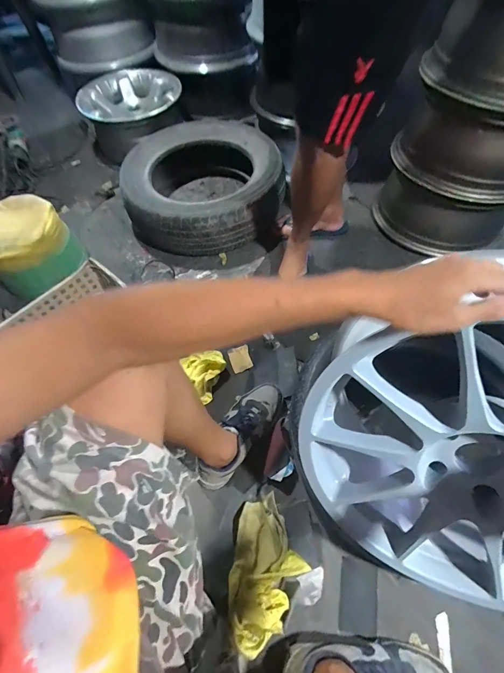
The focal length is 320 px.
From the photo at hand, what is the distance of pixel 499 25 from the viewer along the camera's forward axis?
0.737 metres

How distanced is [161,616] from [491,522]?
0.430 m

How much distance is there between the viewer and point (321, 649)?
0.530m

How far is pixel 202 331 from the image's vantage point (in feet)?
0.940

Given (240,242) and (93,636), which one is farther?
(240,242)

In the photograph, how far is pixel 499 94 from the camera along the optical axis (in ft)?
2.330

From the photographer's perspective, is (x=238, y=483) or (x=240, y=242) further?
(x=240, y=242)

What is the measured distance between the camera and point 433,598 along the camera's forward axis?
593mm

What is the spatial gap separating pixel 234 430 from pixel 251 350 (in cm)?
27.0

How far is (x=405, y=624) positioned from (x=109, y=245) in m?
1.435

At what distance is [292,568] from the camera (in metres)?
0.606

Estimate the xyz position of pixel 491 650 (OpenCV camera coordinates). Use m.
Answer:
(0.423, 0.554, 0.566)

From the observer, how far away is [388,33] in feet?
1.612

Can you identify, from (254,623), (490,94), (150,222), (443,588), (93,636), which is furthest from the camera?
(150,222)

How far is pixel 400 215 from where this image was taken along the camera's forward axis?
42.47 inches

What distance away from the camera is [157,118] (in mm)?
1192

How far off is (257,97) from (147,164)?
0.433 meters

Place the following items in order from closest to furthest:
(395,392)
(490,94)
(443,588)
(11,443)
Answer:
(395,392)
(443,588)
(11,443)
(490,94)

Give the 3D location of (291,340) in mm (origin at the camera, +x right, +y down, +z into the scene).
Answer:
(114, 10, 923)

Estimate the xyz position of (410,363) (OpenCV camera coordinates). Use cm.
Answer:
(35.8, 6.0, 72.4)

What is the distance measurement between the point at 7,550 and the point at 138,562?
182 mm

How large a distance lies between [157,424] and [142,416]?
2.6 centimetres

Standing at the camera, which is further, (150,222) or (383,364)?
(150,222)
